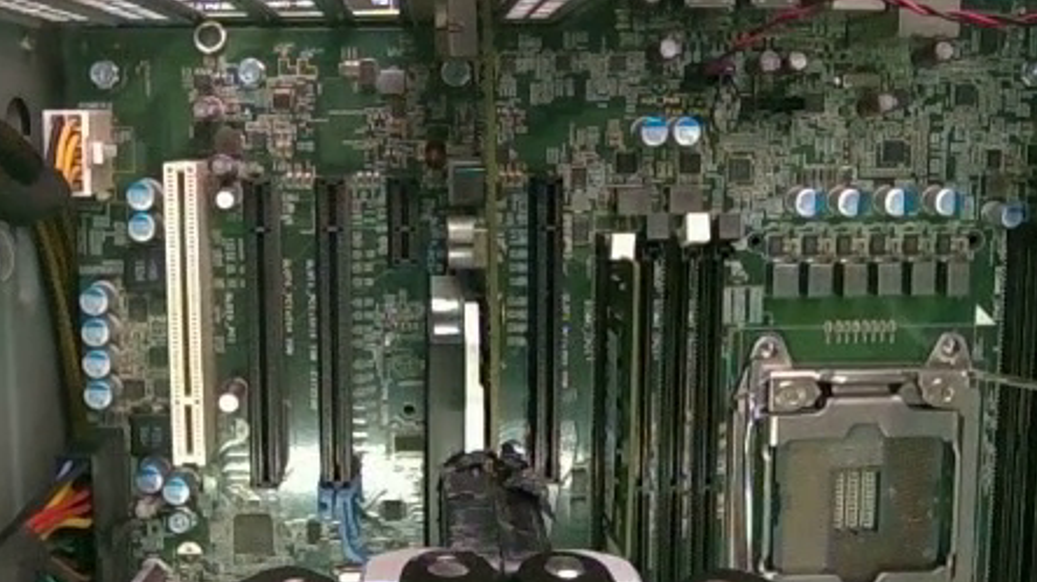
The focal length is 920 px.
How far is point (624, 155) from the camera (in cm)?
26.6
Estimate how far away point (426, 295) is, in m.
0.27
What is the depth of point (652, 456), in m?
0.27
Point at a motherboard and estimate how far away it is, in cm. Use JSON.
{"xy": [636, 258], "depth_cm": 25.6}
